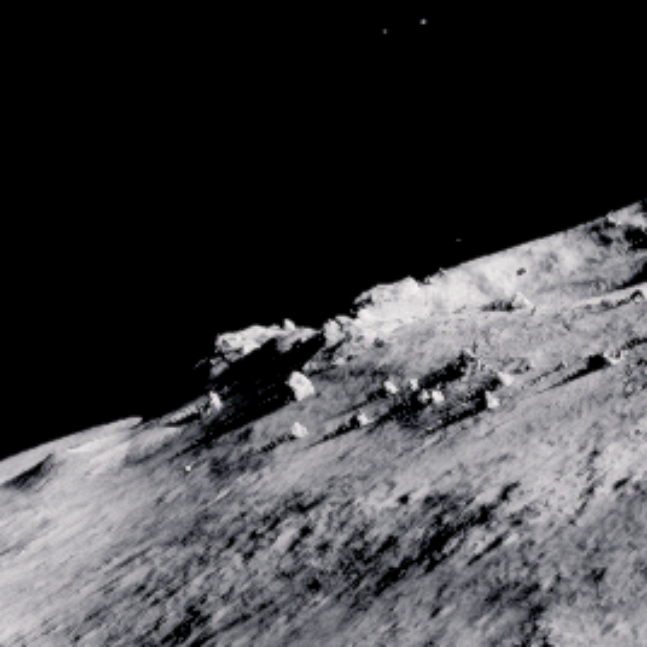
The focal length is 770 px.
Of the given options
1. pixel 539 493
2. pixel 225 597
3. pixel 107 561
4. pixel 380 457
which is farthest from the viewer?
pixel 107 561

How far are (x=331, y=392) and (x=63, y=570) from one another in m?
32.5

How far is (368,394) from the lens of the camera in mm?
74703

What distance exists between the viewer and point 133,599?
117 ft

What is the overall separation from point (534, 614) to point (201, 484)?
5980 centimetres

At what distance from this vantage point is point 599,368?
140 feet

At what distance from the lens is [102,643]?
29849 mm

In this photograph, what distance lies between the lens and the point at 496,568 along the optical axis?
1509cm

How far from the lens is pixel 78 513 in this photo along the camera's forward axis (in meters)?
80.5

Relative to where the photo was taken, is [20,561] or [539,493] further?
[20,561]

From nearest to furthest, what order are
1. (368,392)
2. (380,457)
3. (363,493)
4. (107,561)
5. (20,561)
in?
(363,493) → (380,457) → (107,561) → (20,561) → (368,392)

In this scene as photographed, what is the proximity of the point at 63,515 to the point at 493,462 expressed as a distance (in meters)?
61.1

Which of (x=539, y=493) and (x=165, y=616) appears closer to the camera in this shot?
(x=539, y=493)

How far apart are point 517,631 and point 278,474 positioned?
1920 inches

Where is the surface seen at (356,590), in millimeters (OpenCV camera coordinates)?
(987, 6047, 19516)

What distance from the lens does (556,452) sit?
26.3 m

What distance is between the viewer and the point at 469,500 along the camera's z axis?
2482 cm

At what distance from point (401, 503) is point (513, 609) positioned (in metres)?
18.4

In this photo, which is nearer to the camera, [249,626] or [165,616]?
[249,626]

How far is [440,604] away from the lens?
14354mm

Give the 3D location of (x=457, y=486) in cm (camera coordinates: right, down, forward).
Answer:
(510, 575, 2903)

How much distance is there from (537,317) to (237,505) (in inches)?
1530

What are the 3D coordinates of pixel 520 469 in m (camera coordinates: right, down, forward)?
(6.77, 4.79, 26.39)
